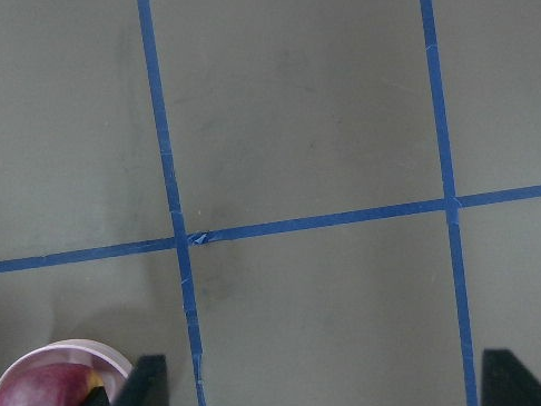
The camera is 0.443 m above the table.
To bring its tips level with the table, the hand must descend 0.287 m.
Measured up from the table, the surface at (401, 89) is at 0.000 m.
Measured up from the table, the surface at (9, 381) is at 0.053 m.
